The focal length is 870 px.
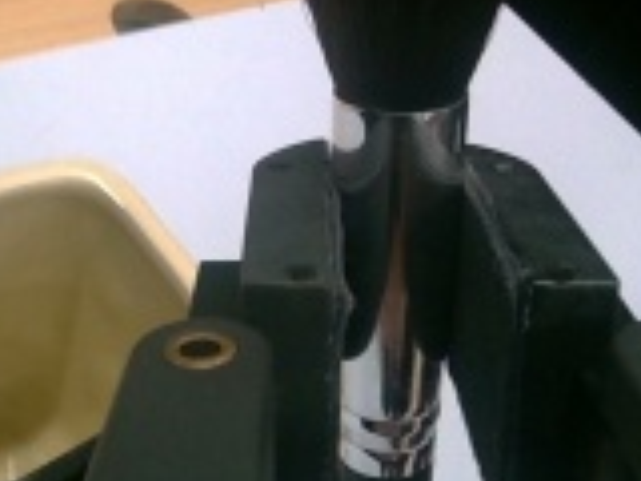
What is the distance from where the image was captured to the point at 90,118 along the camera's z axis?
0.36 meters

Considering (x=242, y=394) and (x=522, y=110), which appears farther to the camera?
(x=522, y=110)

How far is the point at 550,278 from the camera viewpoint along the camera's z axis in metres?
0.08

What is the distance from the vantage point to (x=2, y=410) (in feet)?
0.81

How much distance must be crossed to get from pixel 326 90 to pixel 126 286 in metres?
0.25

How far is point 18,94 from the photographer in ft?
1.15

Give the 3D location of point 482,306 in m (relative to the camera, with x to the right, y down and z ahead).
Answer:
(0.016, 0.006, 0.086)

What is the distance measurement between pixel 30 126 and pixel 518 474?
0.985 feet

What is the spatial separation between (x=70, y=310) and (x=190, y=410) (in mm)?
170

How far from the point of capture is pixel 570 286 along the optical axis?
77 mm

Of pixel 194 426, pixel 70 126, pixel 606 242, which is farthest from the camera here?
pixel 606 242

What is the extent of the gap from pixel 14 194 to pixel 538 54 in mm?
439

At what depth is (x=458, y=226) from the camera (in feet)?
0.30

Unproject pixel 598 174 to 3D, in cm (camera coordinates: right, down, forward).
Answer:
(15.9, -3.8, 50.0)

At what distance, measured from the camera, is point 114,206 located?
19.6cm

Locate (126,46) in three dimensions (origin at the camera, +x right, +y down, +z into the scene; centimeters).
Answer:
(-9.0, -9.0, 39.6)

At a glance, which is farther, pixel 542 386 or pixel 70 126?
pixel 70 126

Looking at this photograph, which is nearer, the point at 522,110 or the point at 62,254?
the point at 62,254

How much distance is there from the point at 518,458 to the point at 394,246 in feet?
0.08

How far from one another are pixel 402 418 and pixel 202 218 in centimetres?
26.2

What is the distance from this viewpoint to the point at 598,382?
0.253 feet

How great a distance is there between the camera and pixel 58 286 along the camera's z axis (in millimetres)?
218

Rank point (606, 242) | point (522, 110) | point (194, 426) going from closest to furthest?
point (194, 426) → point (606, 242) → point (522, 110)
